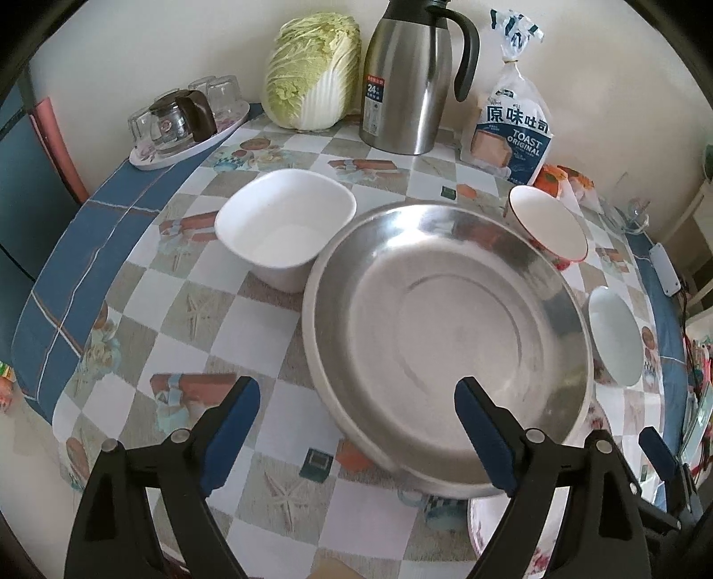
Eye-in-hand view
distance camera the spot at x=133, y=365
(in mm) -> 196 mm
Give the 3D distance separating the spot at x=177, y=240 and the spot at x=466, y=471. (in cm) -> 35.4 cm
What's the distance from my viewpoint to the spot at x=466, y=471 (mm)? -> 131 mm
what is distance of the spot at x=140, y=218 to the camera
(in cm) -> 28.4 cm
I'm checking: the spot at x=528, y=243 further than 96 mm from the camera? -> yes
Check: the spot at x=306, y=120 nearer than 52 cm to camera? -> yes
